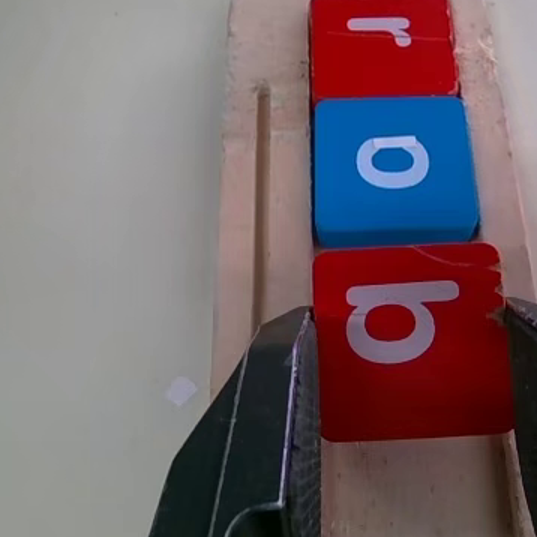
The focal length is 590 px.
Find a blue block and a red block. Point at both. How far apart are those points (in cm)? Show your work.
Blue block: at (395, 183), depth ≈ 11.5 cm
Red block: at (414, 356), depth ≈ 9.2 cm
Gap in the image plane ≈ 3.0 cm
Depth gap = 11.5 - 9.2 = 2.3 cm
Straight-line distance = sqrt(gap in the image plane^2 + depth gap^2) = sqrt(3.0^2 + 2.3^2) = 3.8 cm
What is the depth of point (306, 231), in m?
0.115
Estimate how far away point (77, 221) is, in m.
0.121
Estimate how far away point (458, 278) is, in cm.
9.7
